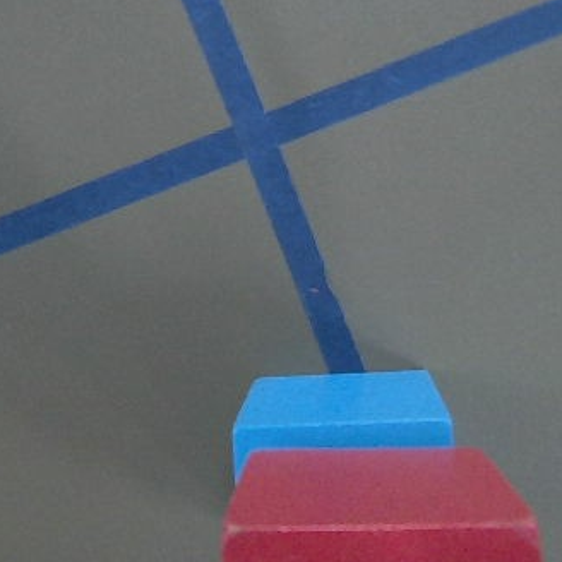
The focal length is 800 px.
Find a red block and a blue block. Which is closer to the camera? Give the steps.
Red block: at (365, 554), depth ≈ 12.7 cm
Blue block: at (381, 417), depth ≈ 18.0 cm
Comparison: 12.7 < 18.0
Closer to the camera: red block
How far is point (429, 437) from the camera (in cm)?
17.6
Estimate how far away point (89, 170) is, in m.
0.225
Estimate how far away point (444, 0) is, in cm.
22.0
